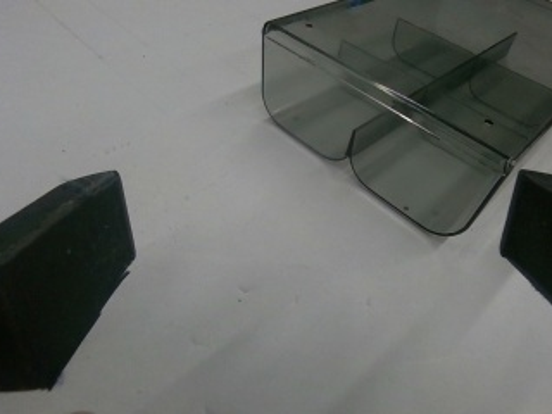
Check whether pixel (12, 25) lies at a greater depth than pixel (330, 112). Yes or no?
Answer: yes
need distance pixel (12, 25) to pixel (430, 199)
[cm] Just the number.
Answer: 27.7
Judge whether pixel (200, 250) lies more than 10cm away from the camera. Yes or no?
Answer: yes
does pixel (430, 199) exceed 6.4cm in distance from the camera
Yes or no?
Answer: yes
Give an estimate of the distance between pixel (492, 306) and pixel (530, 175). [cm] Just the number.
Answer: 8.2
how far away is pixel (330, 112) from pixel (161, 349)
[cm] Just the number.
Answer: 11.2
Please tell me the depth of pixel (492, 306) as seen from the camera. [cm] Just the number.
Answer: 13.7
